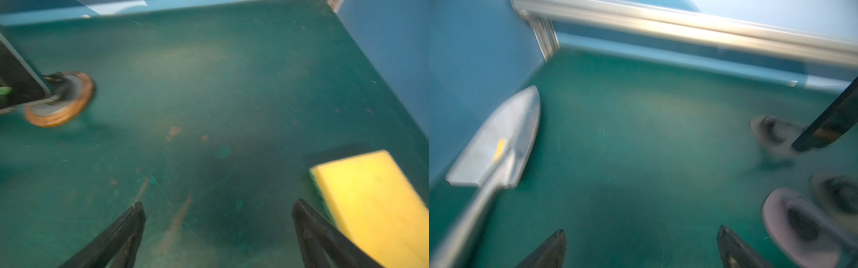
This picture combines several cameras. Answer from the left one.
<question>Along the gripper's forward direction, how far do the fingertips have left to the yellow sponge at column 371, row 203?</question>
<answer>24 millimeters or so.</answer>
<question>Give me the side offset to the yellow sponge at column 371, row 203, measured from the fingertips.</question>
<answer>136 millimeters right, more or less.</answer>
